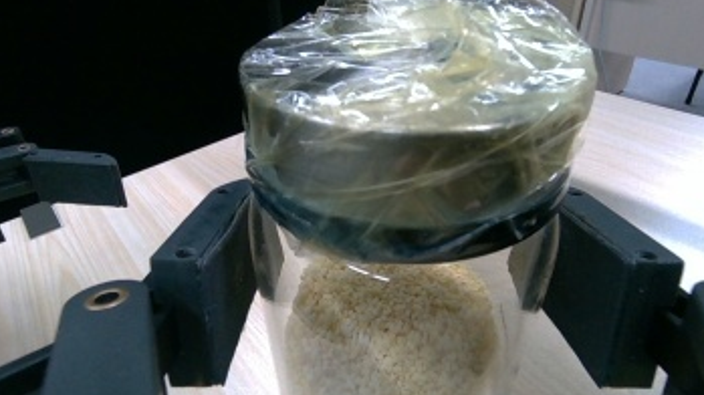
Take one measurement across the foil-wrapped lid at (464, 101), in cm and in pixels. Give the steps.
Actual size: about 4.0 cm
Opposite edges: (247, 145), (593, 76)
Apparent size = sqrt((593 - 247)^2 + (145 - 76)^2) = 353 px
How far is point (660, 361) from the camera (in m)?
0.069
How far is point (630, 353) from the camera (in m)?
0.072
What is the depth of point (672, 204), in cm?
32.1
